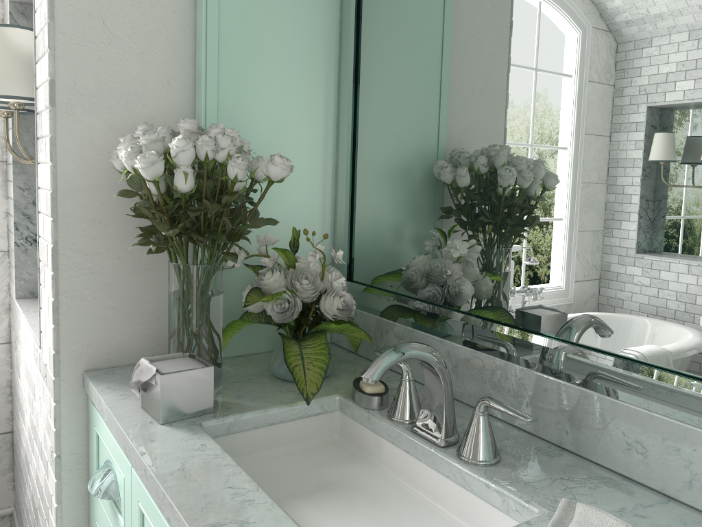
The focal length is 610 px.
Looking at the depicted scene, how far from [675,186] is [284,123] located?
107 cm

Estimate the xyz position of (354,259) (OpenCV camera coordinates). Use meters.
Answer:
(0.01, 0.06, 1.81)

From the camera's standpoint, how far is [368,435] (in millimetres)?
1361

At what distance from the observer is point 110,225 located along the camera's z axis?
5.13ft

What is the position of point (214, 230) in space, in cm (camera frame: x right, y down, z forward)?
(-31, -2, 141)

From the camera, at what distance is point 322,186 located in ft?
6.02

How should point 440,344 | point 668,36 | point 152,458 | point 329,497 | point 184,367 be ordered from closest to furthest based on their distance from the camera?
point 668,36 → point 152,458 → point 329,497 → point 184,367 → point 440,344

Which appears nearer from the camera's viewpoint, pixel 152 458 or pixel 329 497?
pixel 152 458

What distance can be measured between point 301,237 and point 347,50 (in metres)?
0.56

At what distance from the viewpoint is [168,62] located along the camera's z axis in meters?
1.60

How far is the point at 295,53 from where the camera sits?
1743 mm

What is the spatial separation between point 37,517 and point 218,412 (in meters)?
1.04

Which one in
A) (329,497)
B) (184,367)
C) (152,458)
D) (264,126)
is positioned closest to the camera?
(152,458)

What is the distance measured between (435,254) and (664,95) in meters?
0.65

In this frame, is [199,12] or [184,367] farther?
[199,12]

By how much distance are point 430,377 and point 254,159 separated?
718mm

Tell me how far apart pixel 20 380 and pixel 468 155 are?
6.05 feet

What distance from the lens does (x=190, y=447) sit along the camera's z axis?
1.15m

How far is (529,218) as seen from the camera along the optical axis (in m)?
1.26

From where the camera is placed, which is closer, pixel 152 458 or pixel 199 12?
pixel 152 458

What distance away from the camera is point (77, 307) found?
1539 mm

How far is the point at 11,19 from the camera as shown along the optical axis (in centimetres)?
219

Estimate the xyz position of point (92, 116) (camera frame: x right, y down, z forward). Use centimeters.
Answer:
(-64, -30, 152)
